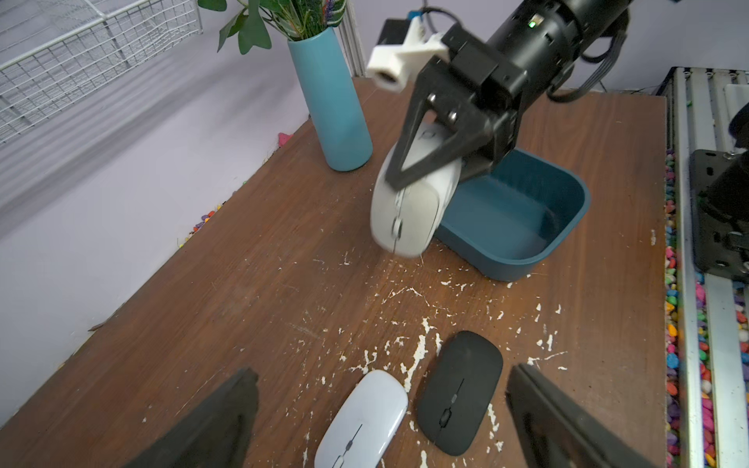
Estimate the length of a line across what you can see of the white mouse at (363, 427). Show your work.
Physical span ≈ 5.9 cm
Edges: (337, 412), (390, 442)
Apparent span = √((390 − 337)² + (442 − 412)²) = 61 px
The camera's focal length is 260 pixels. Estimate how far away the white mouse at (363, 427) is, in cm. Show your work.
Depth = focal length × physical span ÷ apparent span = 260 × 5.9 ÷ 61 = 25.1 cm
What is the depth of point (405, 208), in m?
0.20
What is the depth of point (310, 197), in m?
0.51
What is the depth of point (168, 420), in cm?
32.3
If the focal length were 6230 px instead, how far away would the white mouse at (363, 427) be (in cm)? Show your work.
Depth = focal length × physical span ÷ apparent span = 6230 × 5.9 ÷ 61 = 602.6 cm
